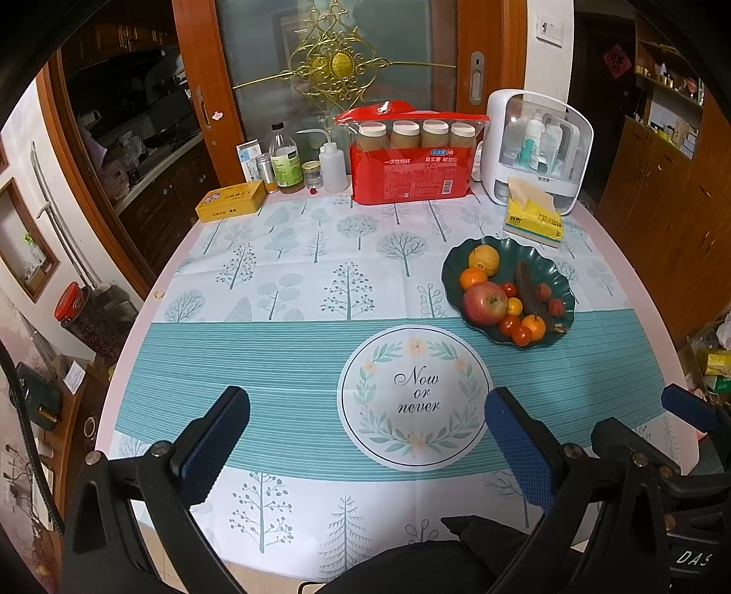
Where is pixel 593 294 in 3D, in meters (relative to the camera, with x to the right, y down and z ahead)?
(0.457, -0.031, 0.422)

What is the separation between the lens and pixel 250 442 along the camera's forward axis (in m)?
0.315

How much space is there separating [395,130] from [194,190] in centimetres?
171.6

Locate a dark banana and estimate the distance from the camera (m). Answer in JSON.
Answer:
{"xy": [530, 293], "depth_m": 0.390}

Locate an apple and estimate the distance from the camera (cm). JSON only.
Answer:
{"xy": [485, 303], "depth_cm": 35.5}

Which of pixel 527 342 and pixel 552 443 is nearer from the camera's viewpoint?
pixel 552 443

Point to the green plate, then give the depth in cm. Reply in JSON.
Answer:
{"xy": [564, 279], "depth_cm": 41.3}

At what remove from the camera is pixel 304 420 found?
33.4 cm

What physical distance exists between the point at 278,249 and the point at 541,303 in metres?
0.500

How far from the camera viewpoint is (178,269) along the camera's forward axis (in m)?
0.546

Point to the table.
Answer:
(608,256)

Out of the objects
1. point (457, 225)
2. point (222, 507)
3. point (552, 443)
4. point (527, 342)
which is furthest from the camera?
point (457, 225)

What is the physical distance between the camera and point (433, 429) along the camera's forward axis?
0.316m

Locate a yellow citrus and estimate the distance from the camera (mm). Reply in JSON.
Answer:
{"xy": [484, 259], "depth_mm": 429}

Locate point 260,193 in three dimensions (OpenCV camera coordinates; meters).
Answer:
(-0.278, -0.311, 0.674)

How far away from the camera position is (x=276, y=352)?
39.9cm

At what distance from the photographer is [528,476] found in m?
0.069

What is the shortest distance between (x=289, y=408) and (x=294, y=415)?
0.012 m

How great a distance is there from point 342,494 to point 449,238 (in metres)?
0.486

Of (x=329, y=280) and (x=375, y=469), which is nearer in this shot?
(x=375, y=469)

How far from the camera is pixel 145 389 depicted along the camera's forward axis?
1.190 feet

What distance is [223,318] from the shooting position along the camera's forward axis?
446 mm
